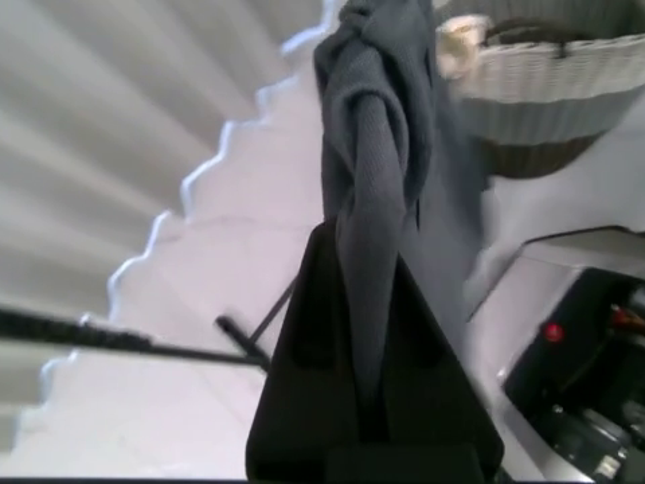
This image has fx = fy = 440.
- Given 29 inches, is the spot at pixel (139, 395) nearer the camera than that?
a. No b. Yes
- a.
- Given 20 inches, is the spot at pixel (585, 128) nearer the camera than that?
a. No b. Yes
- a.
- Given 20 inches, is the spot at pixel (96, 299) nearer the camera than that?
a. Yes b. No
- b.
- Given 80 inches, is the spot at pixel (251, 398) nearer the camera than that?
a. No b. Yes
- b.
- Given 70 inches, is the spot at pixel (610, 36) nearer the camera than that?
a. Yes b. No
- a.
